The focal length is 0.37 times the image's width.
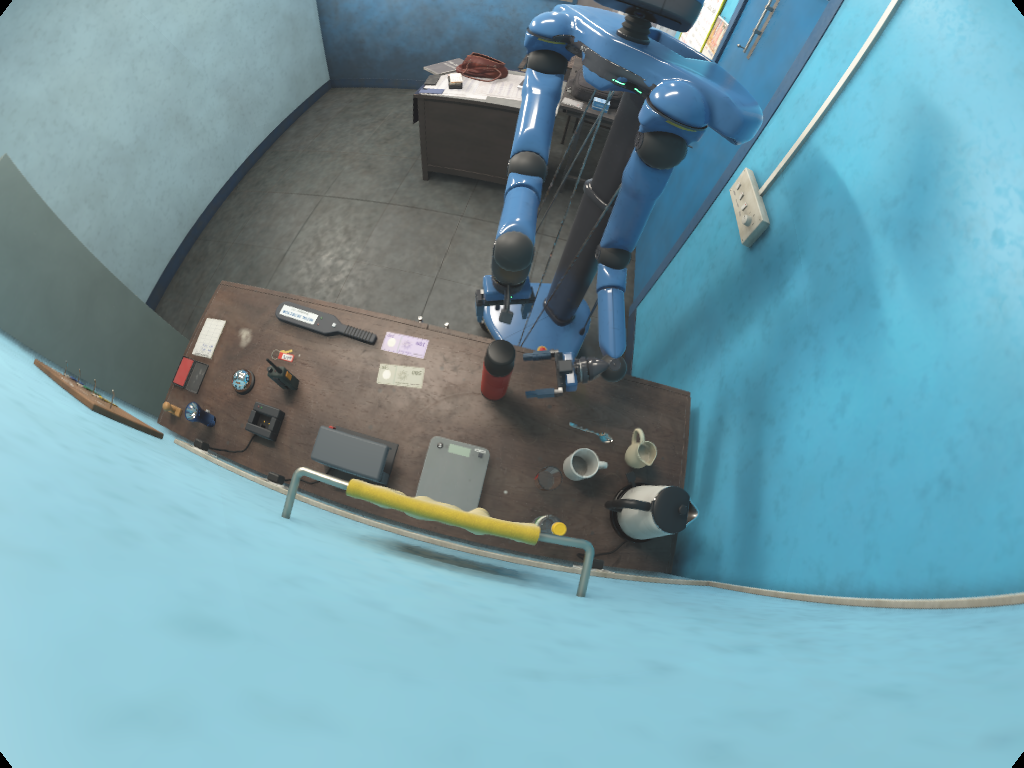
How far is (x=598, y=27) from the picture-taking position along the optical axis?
576 mm

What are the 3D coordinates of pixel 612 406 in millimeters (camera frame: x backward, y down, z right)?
(-1144, 69, 310)

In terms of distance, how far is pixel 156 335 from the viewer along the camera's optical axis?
4.164ft

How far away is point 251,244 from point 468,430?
2.388m

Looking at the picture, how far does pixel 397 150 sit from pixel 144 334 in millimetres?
2367

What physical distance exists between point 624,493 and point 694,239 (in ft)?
3.873

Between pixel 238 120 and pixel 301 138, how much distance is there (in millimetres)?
690

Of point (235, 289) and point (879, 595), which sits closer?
point (879, 595)

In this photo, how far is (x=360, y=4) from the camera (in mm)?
2072

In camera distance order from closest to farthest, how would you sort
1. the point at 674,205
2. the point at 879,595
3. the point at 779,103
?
the point at 879,595 → the point at 779,103 → the point at 674,205

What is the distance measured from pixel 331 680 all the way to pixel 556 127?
12.583ft

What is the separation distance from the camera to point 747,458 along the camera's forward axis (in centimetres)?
86.8

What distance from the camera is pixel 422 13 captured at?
220.7cm

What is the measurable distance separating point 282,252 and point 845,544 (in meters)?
3.039

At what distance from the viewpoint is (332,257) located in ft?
7.226

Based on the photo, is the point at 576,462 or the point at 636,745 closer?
the point at 636,745

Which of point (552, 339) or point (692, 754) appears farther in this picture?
point (552, 339)

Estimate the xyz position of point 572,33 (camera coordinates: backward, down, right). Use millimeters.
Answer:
(-642, -860, 148)

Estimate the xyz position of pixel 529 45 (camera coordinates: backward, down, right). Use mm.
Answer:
(-705, -874, 45)

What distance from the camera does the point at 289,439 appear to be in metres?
0.990

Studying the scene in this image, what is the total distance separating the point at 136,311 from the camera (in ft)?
3.615

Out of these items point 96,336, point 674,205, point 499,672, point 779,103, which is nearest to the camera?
point 499,672

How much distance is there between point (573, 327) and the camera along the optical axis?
1896mm
